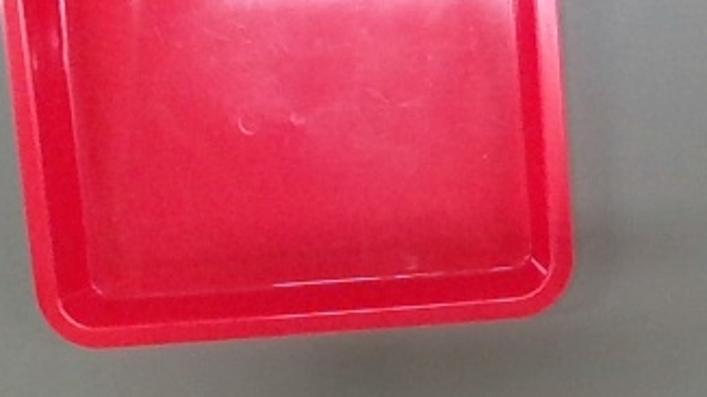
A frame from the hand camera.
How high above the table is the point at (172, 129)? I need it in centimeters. Roughly 0.0 cm
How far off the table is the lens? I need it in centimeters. Roughly 53.9 cm
